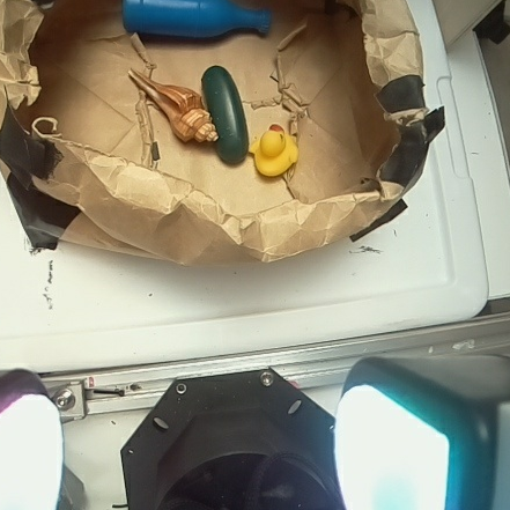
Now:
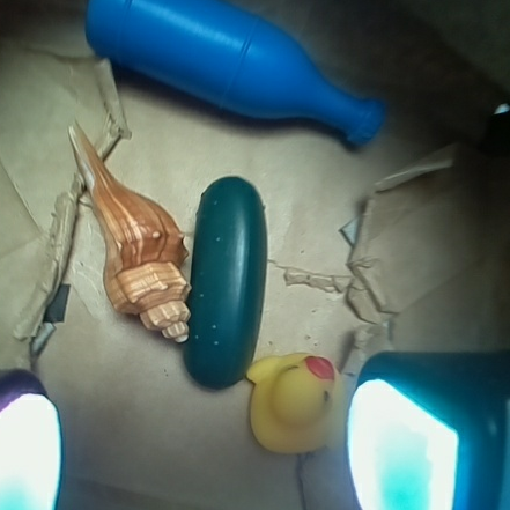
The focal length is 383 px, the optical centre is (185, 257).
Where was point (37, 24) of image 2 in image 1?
[90, 27]
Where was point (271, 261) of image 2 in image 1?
[243, 101]
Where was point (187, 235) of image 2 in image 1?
[201, 97]
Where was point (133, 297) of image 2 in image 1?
[191, 124]
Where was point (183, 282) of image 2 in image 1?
[208, 114]
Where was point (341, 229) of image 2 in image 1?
[270, 76]
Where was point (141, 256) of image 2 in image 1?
[188, 107]
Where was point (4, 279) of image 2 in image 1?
[126, 148]
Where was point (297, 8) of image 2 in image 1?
out of view
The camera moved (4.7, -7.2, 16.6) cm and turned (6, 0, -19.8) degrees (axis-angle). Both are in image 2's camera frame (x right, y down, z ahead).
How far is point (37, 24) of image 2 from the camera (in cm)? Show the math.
Match in image 1: (90, 27)
Lens distortion: too large to triangulate
Depth ≈ 15.3 cm
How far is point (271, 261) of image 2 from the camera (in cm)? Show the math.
Match in image 1: (243, 101)
Lens distortion: small
Without the rotation = (243, 101) rotated by (-6, 0, 19.8) degrees = (282, 173)
Parallax in y = 173 - 261 = -88 px
Pixels from centre = 173 - 257 = -84 px
Depth = (focal length × move down - pixels from centre × move ahead) / parallax = (383 × (-7.2) - (-84) × 16.6) / (-88) = (-2757.6 - (-1394.4)) / (-88) = -1363.2 / (-88) = 15.5 cm
